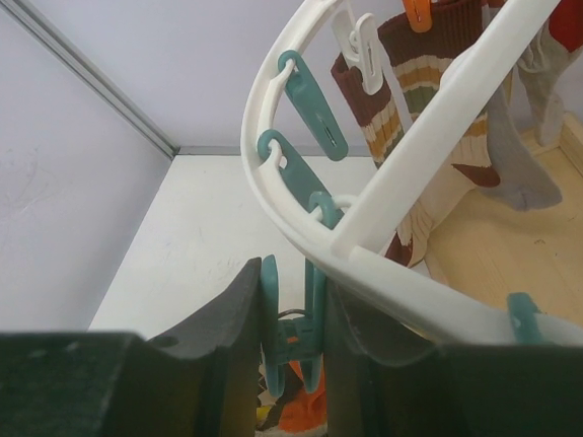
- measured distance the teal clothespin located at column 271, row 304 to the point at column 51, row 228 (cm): 77.1
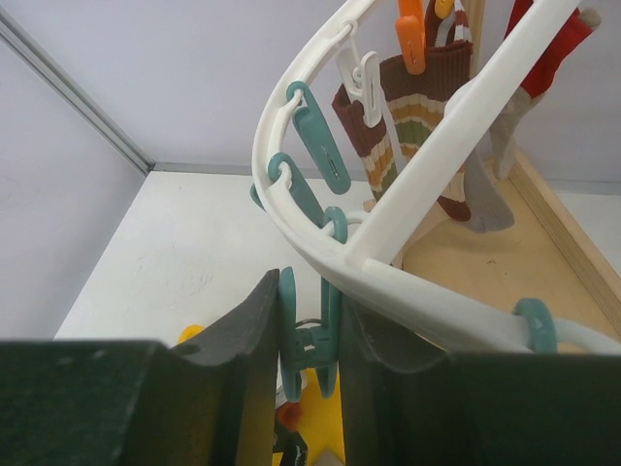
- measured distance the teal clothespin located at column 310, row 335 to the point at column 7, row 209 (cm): 76.2
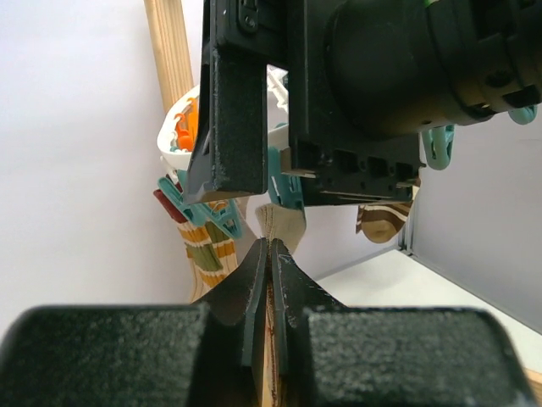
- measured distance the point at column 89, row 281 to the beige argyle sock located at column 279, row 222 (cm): 53.3
